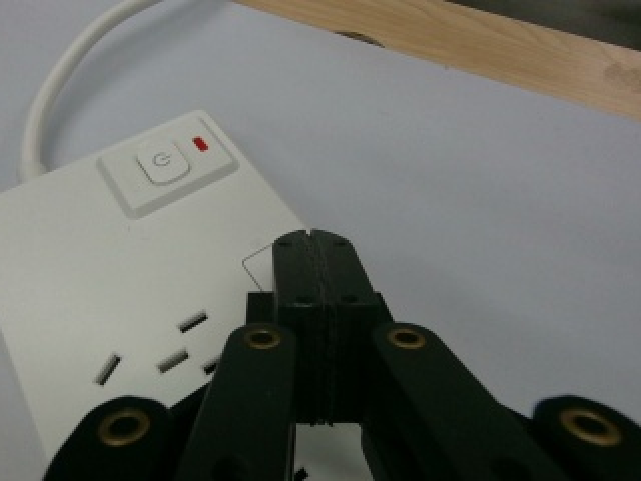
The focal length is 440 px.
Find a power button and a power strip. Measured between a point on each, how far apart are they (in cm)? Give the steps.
Power button: pixel (165, 165), depth ≈ 13.5 cm
Power strip: pixel (123, 255), depth ≈ 12.1 cm
Gap across the image ≈ 2.9 cm
Depth gap = 13.5 - 12.1 = 1.4 cm
Straight-line distance = sqrt(gap across the image^2 + depth gap^2) = sqrt(2.9^2 + 1.4^2) = 3.2 cm
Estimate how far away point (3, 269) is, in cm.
11.9
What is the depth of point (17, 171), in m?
0.17
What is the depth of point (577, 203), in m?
0.17
